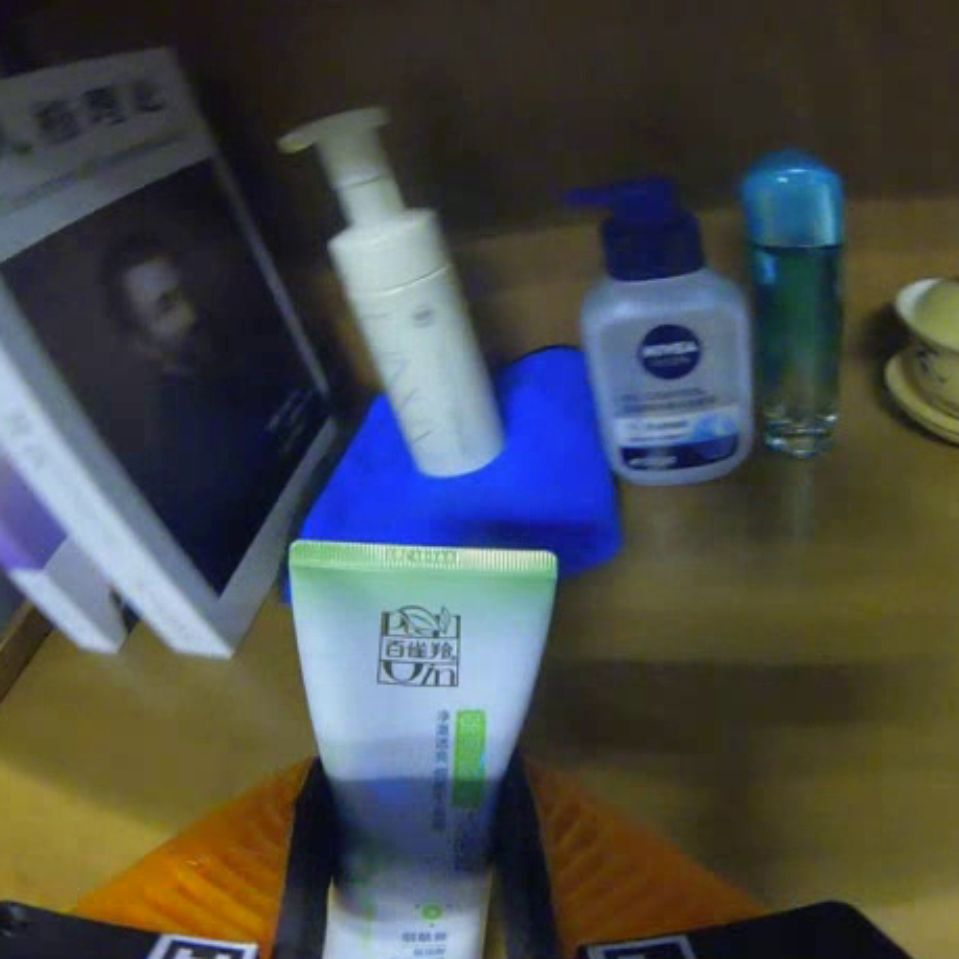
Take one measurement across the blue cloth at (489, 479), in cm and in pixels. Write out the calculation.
True size: about 13.0 cm
Opposite edges: (302, 526), (605, 451)
Size in pixels = sqrt((605 - 302)^2 + (526 - 451)^2) = 312 px
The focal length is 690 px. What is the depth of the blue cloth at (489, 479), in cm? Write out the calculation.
Depth = focal length * true size / size in pixels = 690 * 13.0 / 312 = 28.8 cm
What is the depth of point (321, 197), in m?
0.31
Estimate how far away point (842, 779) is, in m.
0.15
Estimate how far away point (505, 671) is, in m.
0.11
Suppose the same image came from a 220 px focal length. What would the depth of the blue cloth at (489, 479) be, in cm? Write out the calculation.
Depth = focal length * true size / size in pixels = 220 * 13.0 / 312 = 9.2 cm
